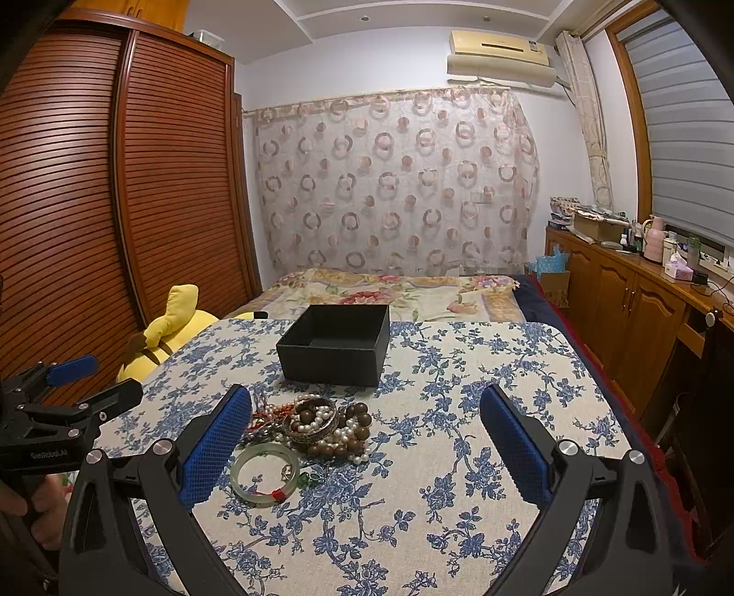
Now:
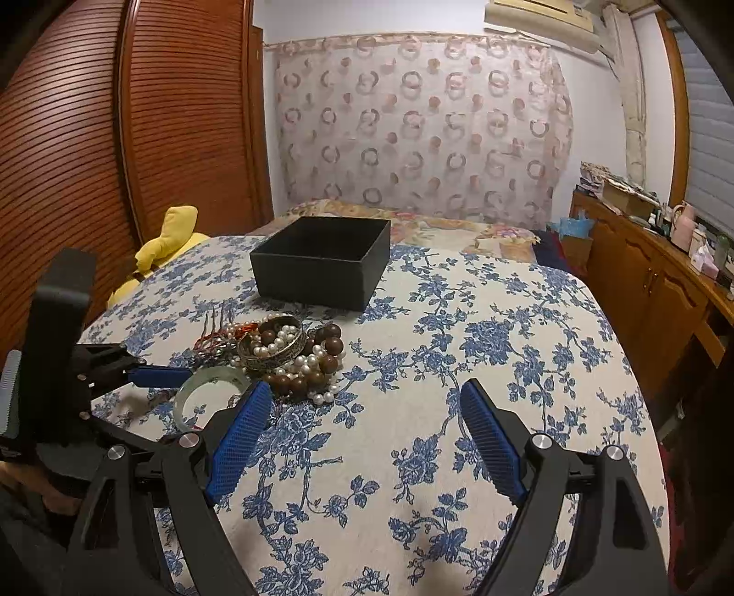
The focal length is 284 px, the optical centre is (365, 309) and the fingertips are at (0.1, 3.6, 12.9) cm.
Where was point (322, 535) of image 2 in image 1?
[380, 555]
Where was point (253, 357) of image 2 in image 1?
[299, 434]
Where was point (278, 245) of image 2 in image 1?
[297, 335]
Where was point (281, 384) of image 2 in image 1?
[326, 452]
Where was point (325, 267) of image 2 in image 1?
[345, 356]
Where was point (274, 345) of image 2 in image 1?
[315, 422]
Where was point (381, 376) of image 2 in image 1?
[401, 436]
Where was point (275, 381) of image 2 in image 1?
[321, 450]
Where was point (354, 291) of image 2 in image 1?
[369, 372]
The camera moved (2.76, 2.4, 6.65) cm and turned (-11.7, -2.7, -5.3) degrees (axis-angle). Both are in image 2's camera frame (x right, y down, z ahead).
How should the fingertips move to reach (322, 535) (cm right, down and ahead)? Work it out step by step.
In image 1: (380, 555)
Lens distortion: too large to triangulate
Estimated depth ≈ 11.9 cm
Right of the camera ≈ -2.4 cm
Down from the camera ≈ 12.6 cm
From the fingertips = (right, down, depth) - fingertips = (-2.4, 12.6, 11.9) - (0.1, 3.6, 12.9) = (-2.5, 9.0, -1.0) cm
Would the fingertips close on that exact spot? no
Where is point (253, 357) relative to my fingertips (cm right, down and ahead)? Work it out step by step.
In image 1: (299, 434)
Lens distortion: small
Corrected for the turn = (299, 434) rotated by (11.7, 2.7, 5.3) degrees = (309, 363)
Parallax in x = 309 - 253 = 56 px
Pixels from centre = 309 - 365 = -56 px
Depth = (focal length · move right - pixels from centre · move ahead) / parallax = (284 · 2.76 - (-56) · 6.65) / 56 = (783.84 - (-372.4)) / 56 = 1156.24 / 56 = 20.6 cm
Right of the camera ≈ -8.8 cm
Down from the camera ≈ 3.8 cm
From the fingertips = (right, down, depth) - fingertips = (-8.8, 3.8, 20.6) - (0.1, 3.6, 12.9) = (-8.9, 0.2, 7.7) cm
Would the fingertips close on that exact spot? no
